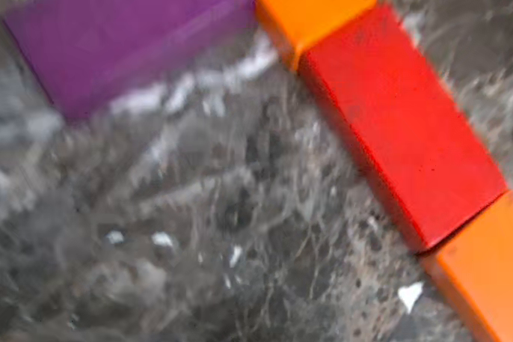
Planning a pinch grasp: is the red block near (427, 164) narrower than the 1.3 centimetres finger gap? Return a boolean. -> False
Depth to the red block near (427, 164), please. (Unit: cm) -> In camera coordinates, the red block near (427, 164) has a depth of 13.6 centimetres.
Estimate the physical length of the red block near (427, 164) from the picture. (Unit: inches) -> Based on the photo, the length of the red block near (427, 164) is estimated at 2.4 inches.
